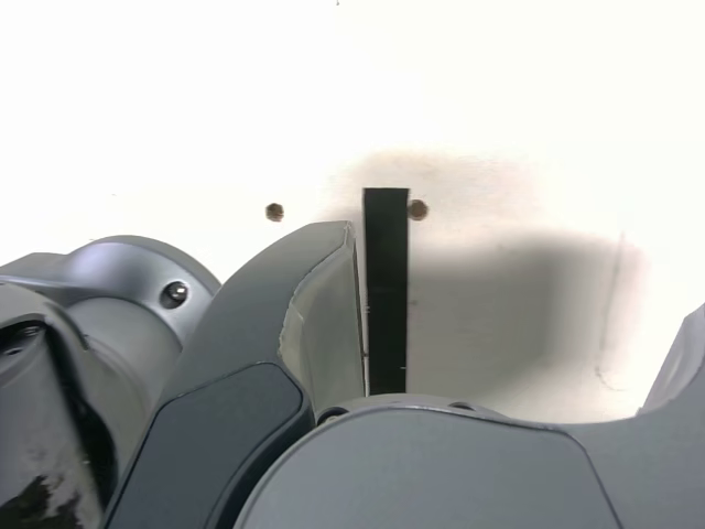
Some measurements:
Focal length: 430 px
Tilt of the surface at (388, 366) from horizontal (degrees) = 0
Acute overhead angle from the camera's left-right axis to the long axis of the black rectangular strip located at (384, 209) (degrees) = 88
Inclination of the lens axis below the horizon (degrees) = 67
